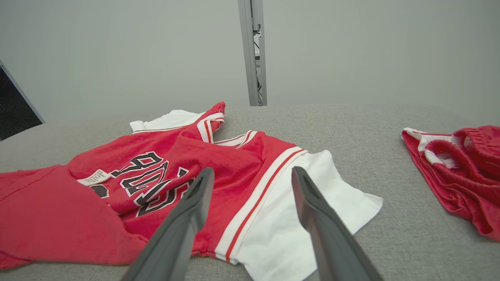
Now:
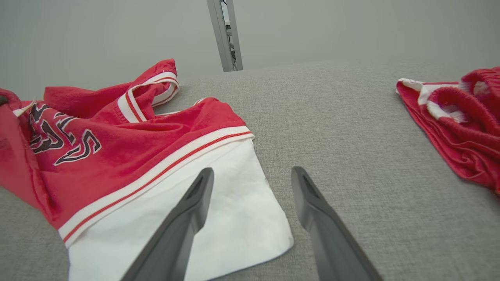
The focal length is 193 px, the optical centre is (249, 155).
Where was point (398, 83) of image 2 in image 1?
[403, 132]
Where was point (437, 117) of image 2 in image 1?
[432, 162]
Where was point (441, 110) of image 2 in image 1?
[435, 157]
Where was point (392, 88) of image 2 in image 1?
[399, 135]
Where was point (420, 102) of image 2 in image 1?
[419, 149]
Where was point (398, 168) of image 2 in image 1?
[398, 200]
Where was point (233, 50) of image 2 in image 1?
[259, 84]
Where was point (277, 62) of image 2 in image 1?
[298, 97]
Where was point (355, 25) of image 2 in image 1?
[370, 71]
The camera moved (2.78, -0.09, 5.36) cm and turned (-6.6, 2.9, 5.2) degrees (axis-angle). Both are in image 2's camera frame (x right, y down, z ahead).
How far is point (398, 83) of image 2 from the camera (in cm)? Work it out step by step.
Same point in image 1: (403, 132)
Lens distortion: small
Without the rotation = (403, 132) rotated by (6.6, -2.9, -5.2) degrees = (387, 97)
Shift in y = 97 - 83 = 14 px
Pixels from centre = 97 - 155 = -58 px
Depth = (focal length * move down - pixels from centre * move ahead) / shift = (193 * (-0.09) - (-58) * 5.36) / 14 = (-17.37 - (-310.88)) / 14 = 293.51 / 14 = 21.0 cm
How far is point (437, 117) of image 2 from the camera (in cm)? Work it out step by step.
Same point in image 1: (432, 162)
Lens distortion: too large to triangulate
Estimated depth ~ 15.7 cm
